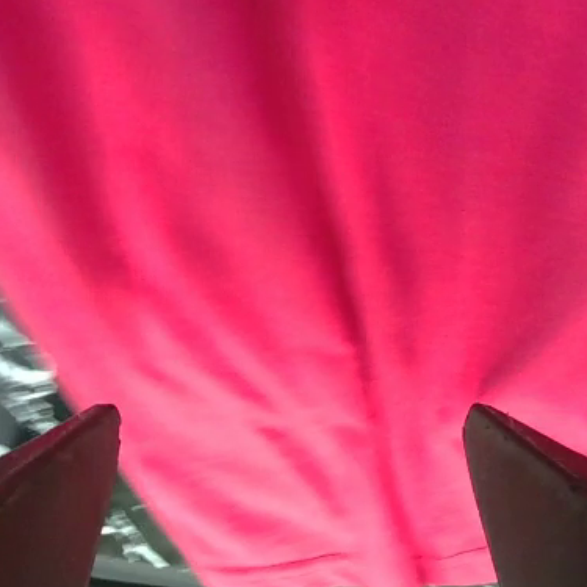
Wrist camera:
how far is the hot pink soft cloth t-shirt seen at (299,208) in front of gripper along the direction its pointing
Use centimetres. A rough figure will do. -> 3cm more.
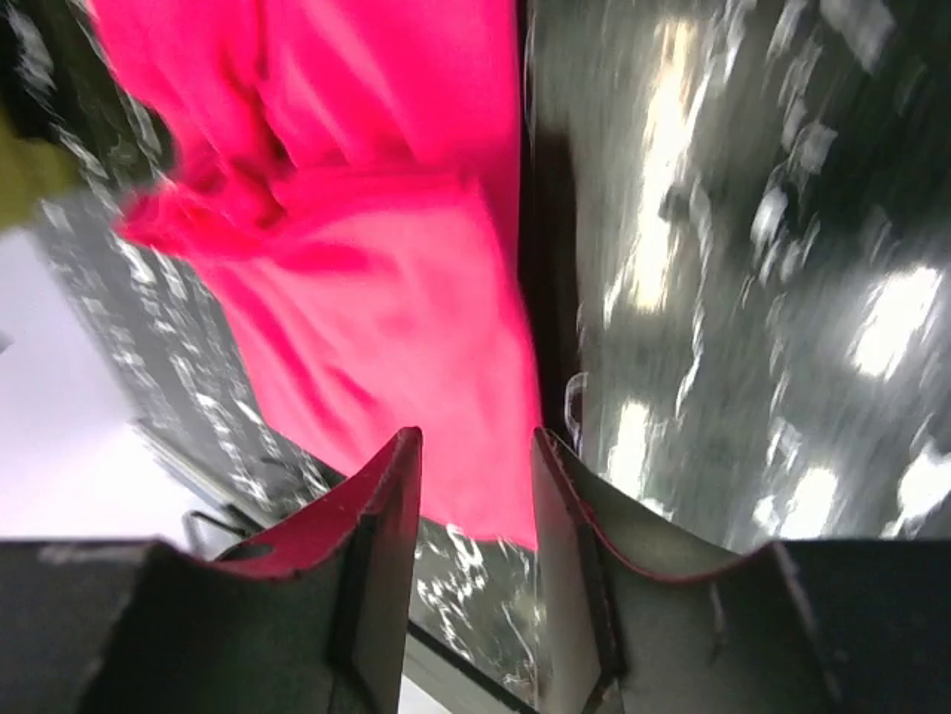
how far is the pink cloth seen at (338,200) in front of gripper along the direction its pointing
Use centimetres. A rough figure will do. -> 9cm more.
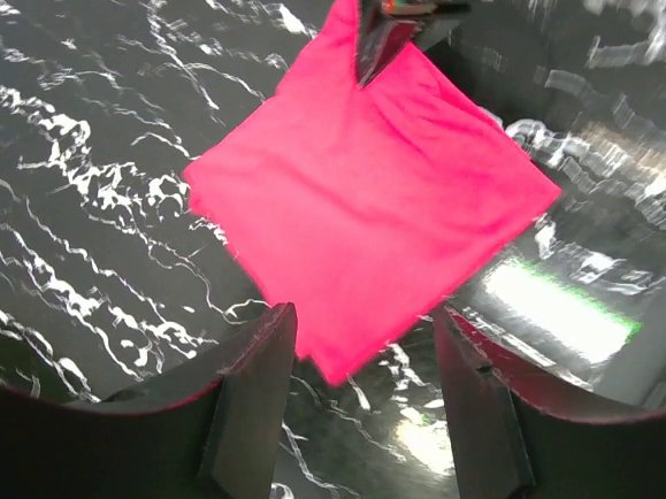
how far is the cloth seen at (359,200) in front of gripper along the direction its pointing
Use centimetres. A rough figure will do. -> 16cm more.
